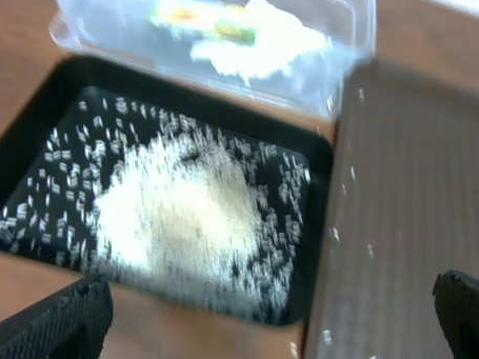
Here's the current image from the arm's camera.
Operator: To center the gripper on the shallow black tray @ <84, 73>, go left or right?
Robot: left
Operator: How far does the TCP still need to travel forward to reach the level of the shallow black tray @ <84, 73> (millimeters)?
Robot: 264 millimeters
